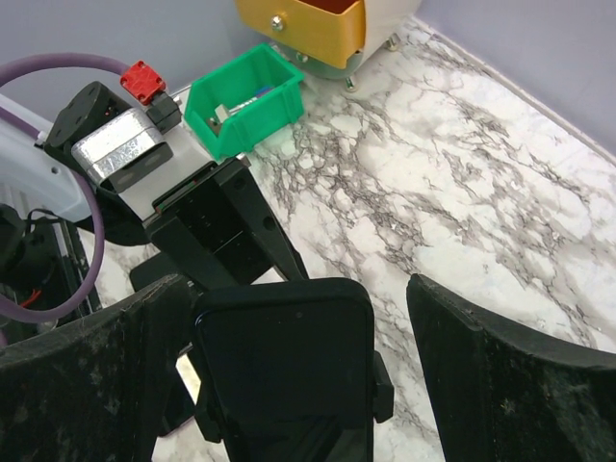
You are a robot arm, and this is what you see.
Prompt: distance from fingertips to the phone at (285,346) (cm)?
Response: 2.8 centimetres

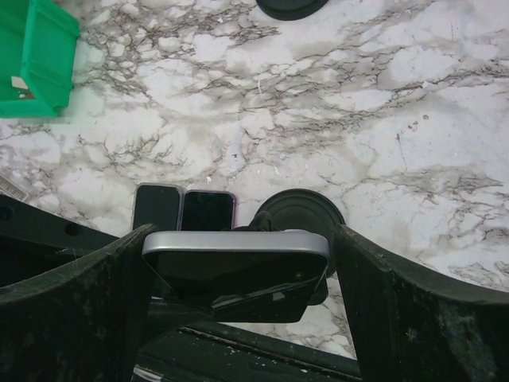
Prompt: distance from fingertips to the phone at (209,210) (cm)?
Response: 25.4 centimetres

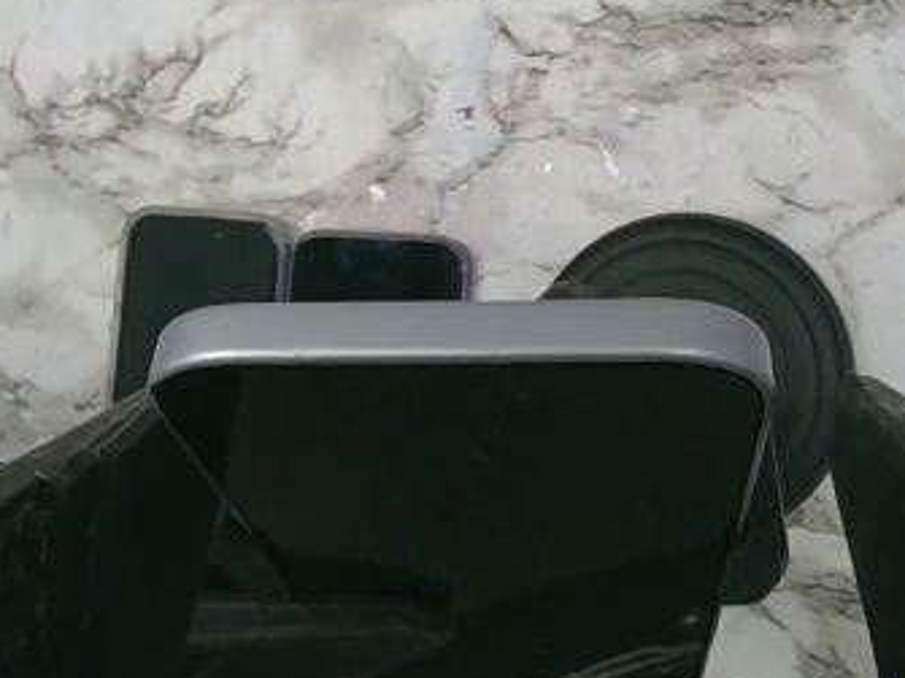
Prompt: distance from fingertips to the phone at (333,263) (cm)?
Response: 26.3 centimetres

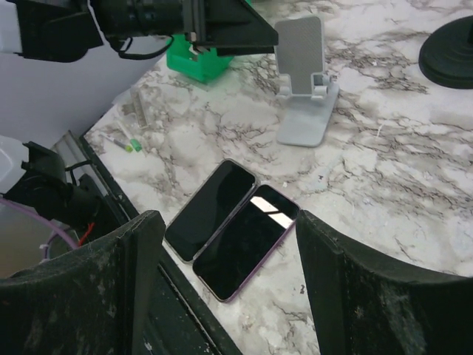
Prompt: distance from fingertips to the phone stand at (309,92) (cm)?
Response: 28.3 centimetres

